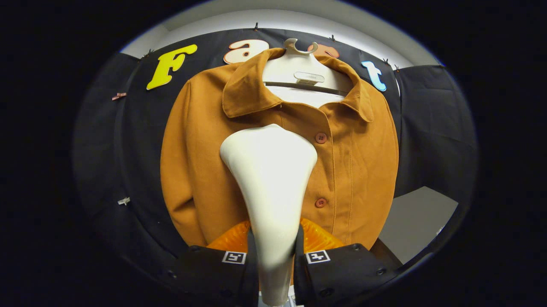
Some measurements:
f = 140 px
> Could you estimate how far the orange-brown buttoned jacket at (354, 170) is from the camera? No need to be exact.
around 0.19 meters
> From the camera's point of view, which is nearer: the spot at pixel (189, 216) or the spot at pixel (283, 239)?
the spot at pixel (283, 239)
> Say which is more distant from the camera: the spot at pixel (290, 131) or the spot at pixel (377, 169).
the spot at pixel (377, 169)
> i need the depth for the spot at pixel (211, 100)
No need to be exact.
around 0.15 meters
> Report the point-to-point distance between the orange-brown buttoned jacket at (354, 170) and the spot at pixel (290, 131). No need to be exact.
around 0.12 meters
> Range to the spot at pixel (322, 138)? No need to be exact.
around 0.17 meters
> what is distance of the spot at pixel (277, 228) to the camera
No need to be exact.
around 0.10 meters
